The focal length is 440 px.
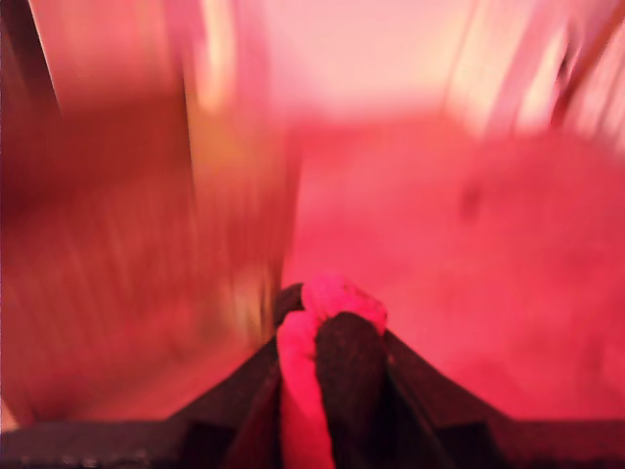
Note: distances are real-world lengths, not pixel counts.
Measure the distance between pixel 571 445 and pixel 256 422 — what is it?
0.168 ft

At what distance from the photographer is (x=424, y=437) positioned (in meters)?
0.078

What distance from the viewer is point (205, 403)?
0.272ft

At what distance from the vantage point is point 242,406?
0.270 ft

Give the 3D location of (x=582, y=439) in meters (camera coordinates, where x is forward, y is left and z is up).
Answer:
(0.054, -0.033, -0.025)

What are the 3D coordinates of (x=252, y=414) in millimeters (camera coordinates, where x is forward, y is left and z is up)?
(81, 12, -32)

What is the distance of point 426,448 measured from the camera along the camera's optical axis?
0.252 feet

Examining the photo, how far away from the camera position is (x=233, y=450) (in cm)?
6.9

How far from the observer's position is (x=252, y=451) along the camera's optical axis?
80 mm

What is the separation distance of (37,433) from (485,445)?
5.8 centimetres

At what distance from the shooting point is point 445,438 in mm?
69

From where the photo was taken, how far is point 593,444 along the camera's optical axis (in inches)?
2.13

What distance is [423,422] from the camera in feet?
0.258

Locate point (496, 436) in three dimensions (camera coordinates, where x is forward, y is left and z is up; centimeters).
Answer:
(5.5, -2.2, -2.4)
